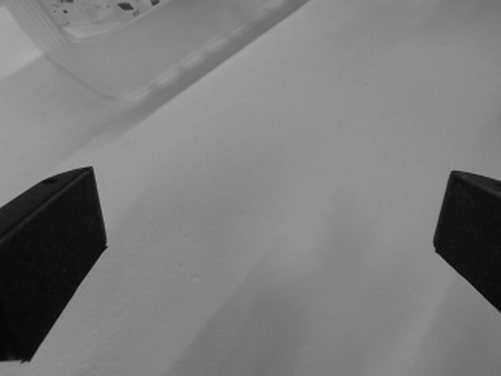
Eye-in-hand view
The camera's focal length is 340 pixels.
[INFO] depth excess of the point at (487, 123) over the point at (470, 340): 6.4 cm
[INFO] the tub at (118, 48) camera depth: 20.5 cm
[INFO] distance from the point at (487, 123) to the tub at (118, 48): 22.0 cm
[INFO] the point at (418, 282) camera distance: 14.2 cm
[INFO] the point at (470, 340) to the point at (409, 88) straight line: 15.0 cm
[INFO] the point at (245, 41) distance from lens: 26.4 cm
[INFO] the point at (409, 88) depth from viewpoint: 21.5 cm
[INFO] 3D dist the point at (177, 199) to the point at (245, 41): 15.0 cm
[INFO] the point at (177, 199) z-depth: 18.0 cm
